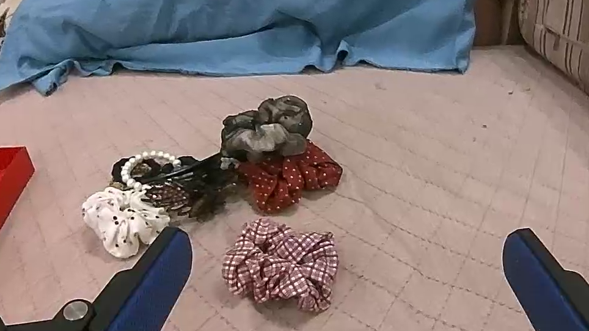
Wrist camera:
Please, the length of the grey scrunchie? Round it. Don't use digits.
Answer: Four inches
